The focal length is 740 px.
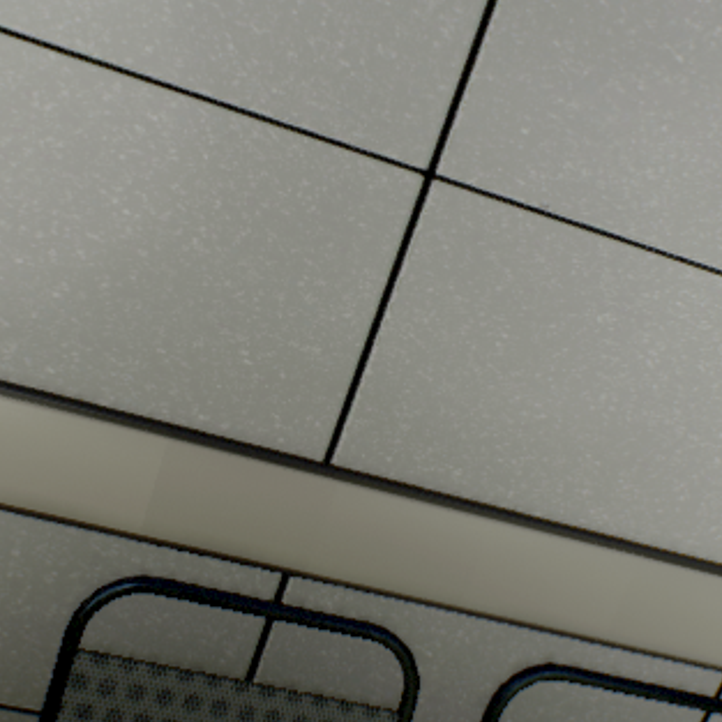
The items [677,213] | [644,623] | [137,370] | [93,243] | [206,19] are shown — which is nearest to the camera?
[206,19]

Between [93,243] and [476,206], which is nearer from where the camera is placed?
[93,243]

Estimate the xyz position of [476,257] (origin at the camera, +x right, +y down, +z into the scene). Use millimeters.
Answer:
(159, -151, 1051)

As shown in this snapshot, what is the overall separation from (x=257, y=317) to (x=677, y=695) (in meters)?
0.93

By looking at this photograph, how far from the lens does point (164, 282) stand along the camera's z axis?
3.22 feet

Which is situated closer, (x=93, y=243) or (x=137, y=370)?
(x=93, y=243)

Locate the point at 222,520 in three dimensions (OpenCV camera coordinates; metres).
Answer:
(-0.20, 0.22, 1.06)

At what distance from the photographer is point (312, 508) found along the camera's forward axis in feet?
3.54

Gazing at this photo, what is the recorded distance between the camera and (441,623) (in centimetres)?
125

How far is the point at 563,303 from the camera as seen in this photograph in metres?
1.10

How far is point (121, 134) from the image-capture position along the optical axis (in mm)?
910

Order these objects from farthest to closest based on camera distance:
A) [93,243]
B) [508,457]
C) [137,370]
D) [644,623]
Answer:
[644,623] > [508,457] > [137,370] > [93,243]

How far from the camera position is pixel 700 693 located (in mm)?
1390

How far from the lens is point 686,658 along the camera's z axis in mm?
1290

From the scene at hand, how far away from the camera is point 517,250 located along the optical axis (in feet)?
3.47

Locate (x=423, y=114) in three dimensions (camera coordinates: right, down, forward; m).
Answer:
(0.08, -0.33, 0.97)

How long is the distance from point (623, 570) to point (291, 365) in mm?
617

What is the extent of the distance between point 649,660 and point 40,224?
121 centimetres

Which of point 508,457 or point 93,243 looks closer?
point 93,243

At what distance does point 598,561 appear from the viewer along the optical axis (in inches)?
47.1

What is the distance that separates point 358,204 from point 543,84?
293 mm

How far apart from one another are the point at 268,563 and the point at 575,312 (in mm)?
581

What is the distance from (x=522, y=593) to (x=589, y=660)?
0.79ft
